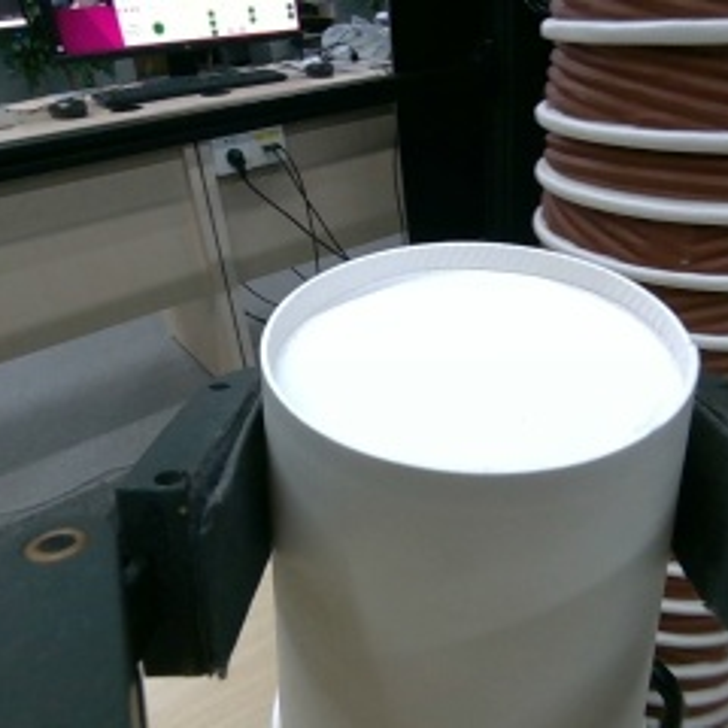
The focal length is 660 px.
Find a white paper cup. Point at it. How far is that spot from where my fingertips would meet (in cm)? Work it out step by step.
Where the fingertips would meet: pixel (468, 408), depth ≈ 11.4 cm
White paper cup: pixel (480, 371), depth ≈ 8.6 cm
Ahead = object depth - fingertip depth = 8.6 - 11.4 = -2.8 cm
Right of the fingertips ≈ -0.1 cm
Down from the fingertips ≈ -0.7 cm
Straight-line distance = sqrt(ahead^2 + right^2 + down^2) = sqrt((-2.8)^2 + (-0.1)^2 + (-0.7)^2) = 2.9 cm
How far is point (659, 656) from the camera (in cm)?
19.5
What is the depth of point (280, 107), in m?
0.99
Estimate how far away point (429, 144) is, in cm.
122.5
